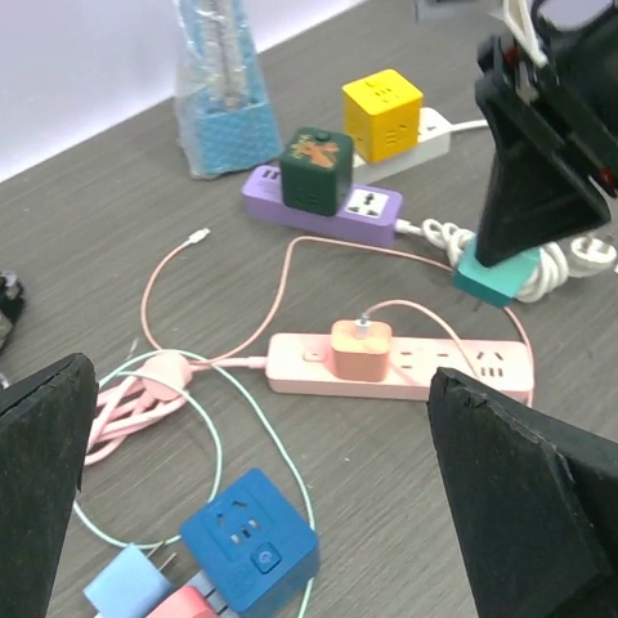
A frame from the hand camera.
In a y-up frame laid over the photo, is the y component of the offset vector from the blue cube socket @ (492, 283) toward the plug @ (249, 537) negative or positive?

negative

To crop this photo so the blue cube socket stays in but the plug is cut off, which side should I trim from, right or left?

left

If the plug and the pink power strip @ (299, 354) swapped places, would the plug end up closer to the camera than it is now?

no

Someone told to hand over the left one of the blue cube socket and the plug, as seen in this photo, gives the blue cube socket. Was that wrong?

yes

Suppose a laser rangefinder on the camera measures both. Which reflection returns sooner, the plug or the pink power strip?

the plug

